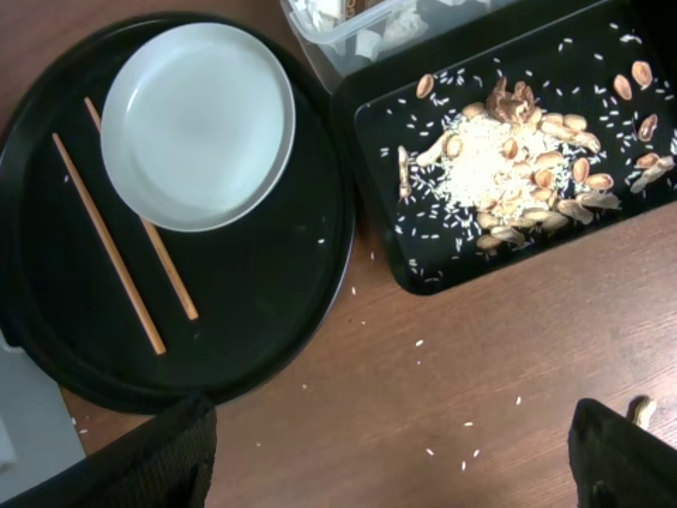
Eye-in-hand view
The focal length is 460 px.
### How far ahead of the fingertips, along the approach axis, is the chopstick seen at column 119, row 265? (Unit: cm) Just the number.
30.8

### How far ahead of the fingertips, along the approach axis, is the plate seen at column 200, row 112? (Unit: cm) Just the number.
36.6

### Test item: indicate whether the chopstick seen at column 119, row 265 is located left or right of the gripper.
left

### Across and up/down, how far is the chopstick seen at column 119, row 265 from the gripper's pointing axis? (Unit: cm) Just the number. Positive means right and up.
-25.4, -11.6

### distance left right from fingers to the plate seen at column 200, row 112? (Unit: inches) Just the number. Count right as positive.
-7.0

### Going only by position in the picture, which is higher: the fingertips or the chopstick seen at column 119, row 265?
the chopstick seen at column 119, row 265

